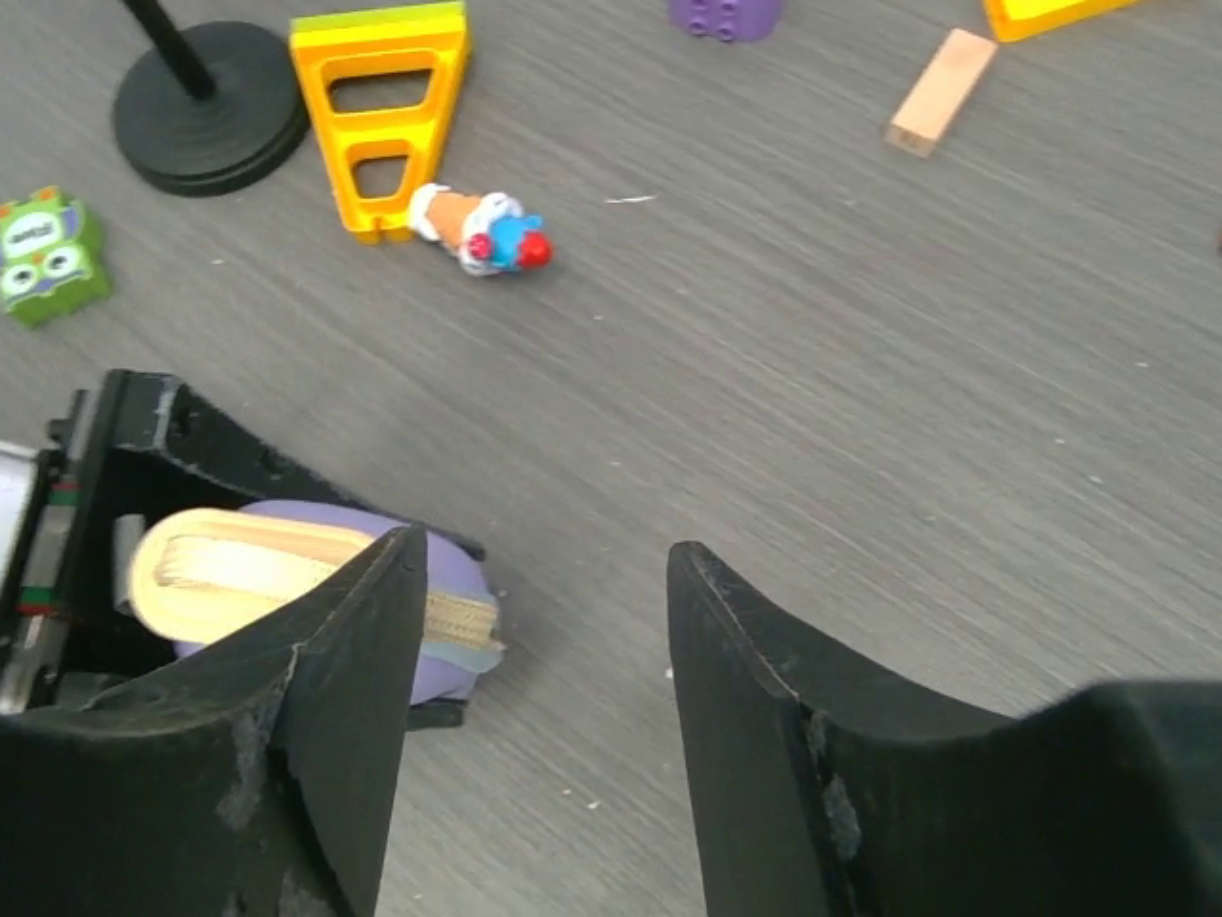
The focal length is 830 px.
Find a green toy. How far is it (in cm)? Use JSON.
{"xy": [41, 249], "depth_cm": 42.6}
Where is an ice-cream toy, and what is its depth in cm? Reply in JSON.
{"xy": [485, 230], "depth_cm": 38.7}
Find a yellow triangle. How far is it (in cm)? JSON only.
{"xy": [405, 39], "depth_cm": 44.3}
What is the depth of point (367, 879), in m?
0.11
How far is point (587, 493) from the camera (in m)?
0.38
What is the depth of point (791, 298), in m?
0.40
